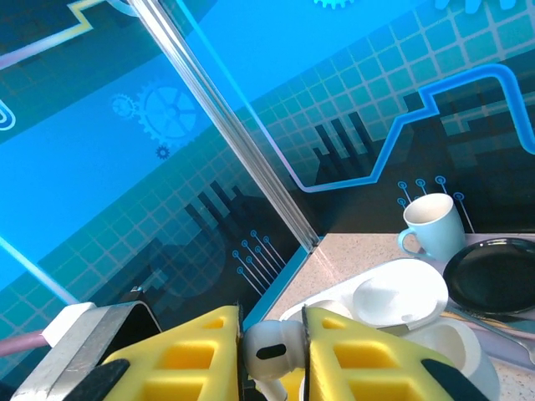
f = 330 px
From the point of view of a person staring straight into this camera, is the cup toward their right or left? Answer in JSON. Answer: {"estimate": "left"}
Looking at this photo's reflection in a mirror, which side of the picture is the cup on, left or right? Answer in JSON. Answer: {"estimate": "left"}
